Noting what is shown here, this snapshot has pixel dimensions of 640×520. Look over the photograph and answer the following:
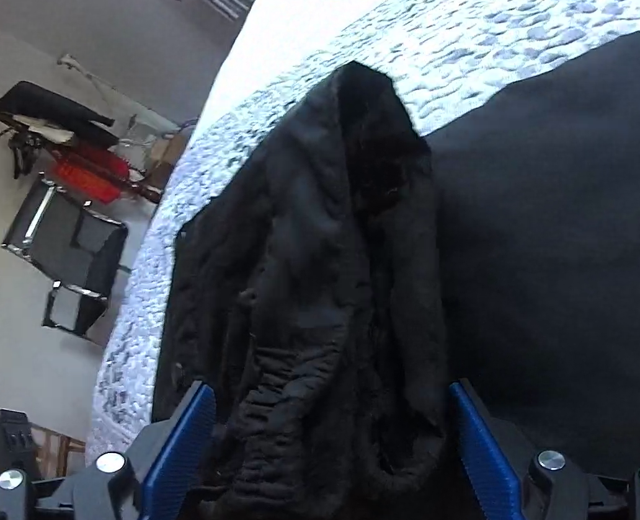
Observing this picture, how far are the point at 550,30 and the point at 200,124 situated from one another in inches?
34.72

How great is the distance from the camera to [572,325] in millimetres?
90

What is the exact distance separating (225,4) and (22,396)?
2403 millimetres

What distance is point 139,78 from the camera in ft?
7.121

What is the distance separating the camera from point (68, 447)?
148.2 cm

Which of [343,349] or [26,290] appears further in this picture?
[26,290]

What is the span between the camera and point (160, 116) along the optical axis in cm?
244.6

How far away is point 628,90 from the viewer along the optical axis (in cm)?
9.1

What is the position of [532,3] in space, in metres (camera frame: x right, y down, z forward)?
(0.178, -0.225, 0.235)

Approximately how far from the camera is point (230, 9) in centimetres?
165.3

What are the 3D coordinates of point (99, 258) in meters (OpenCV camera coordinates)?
(-1.168, -0.026, 1.784)

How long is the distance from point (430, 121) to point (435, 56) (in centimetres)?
9.4

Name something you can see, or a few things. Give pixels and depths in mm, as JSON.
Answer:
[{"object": "bunched waistband", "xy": [276, 430], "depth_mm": 94}]

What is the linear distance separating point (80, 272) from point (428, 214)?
81.87 inches

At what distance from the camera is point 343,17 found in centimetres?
56.1

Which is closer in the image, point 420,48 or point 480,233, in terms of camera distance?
point 480,233

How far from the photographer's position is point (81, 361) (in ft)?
6.095

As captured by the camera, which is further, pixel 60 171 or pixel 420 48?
pixel 60 171
